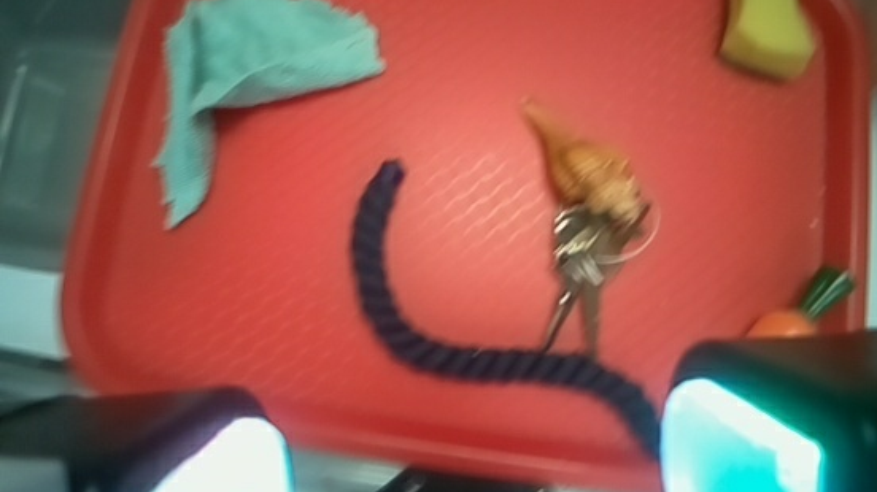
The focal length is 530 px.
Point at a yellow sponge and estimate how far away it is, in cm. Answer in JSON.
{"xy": [768, 38], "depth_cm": 26.9}
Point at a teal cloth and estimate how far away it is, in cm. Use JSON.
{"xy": [245, 46], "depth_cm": 27.0}
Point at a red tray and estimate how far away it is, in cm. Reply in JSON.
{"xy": [499, 2], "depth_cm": 29.0}
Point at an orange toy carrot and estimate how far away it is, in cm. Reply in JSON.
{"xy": [831, 284], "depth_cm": 25.5}
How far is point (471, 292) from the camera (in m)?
0.267
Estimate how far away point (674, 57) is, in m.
0.291
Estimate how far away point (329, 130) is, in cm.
27.5
